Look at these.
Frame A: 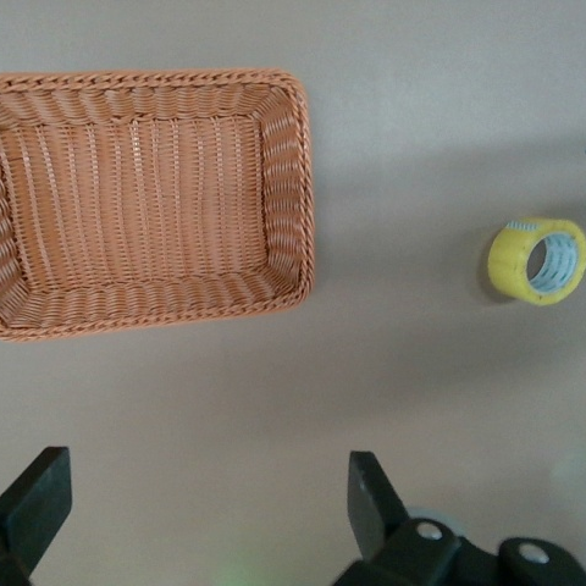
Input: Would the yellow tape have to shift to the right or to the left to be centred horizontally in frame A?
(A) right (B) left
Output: (B)
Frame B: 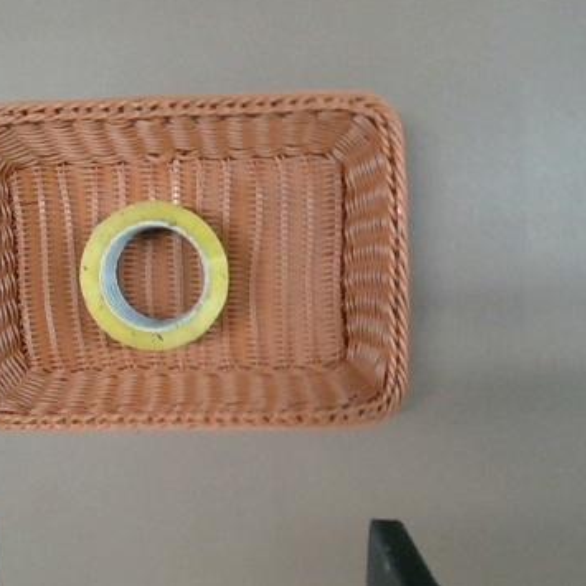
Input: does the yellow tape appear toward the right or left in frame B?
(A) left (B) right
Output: (A)
